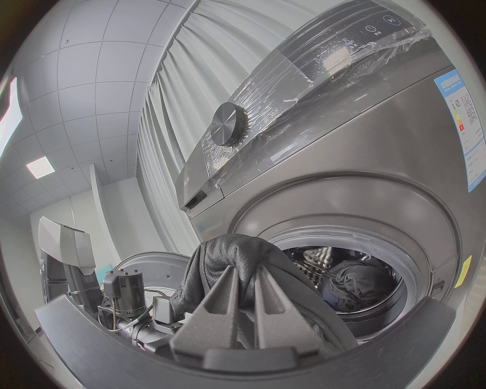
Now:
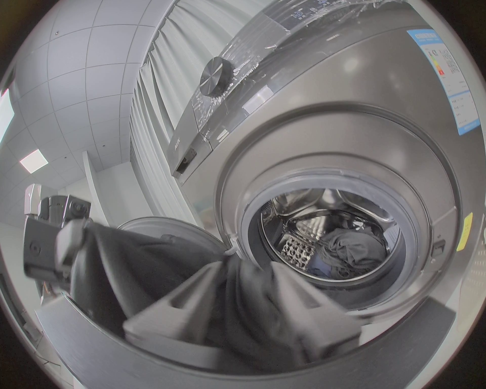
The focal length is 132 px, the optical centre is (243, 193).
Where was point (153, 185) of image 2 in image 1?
[159, 205]
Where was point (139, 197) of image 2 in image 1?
[144, 215]
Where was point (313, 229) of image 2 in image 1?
[320, 257]
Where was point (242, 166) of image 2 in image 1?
[254, 215]
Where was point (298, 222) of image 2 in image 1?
[305, 251]
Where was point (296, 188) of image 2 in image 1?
[309, 244]
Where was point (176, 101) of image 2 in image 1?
[184, 125]
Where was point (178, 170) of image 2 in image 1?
[187, 206]
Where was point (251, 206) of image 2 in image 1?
hidden
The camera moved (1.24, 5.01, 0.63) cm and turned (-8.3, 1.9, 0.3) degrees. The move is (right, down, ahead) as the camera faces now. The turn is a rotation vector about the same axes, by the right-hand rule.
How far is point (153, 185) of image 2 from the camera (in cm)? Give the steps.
Match in image 1: (159, 205)
Lens distortion: too large to triangulate
Depth by eye ~ 186.3 cm
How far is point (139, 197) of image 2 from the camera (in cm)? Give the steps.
Match in image 1: (144, 215)
Lens distortion: too large to triangulate
Depth by eye ~ 326.0 cm
